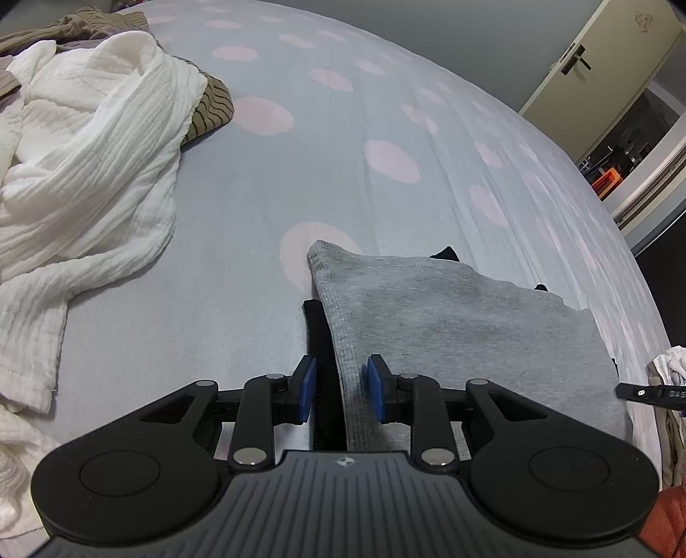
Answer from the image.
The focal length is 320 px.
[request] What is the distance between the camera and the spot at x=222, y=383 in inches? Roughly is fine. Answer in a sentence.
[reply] Seen from the camera, the spot at x=222, y=383 lies at a depth of 6 inches.
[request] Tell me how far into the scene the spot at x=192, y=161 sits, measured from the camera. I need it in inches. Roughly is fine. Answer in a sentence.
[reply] Judging by eye, the spot at x=192, y=161 is 8 inches from the camera.
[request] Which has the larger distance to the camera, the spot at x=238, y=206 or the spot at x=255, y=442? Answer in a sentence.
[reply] Ranking the spot at x=238, y=206 and the spot at x=255, y=442 by depth, the farther comes out as the spot at x=238, y=206.
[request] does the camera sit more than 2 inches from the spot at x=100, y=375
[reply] Yes
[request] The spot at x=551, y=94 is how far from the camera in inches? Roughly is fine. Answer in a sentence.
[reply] The distance from the camera to the spot at x=551, y=94 is 52 inches.
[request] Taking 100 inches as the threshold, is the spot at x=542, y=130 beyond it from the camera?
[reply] No
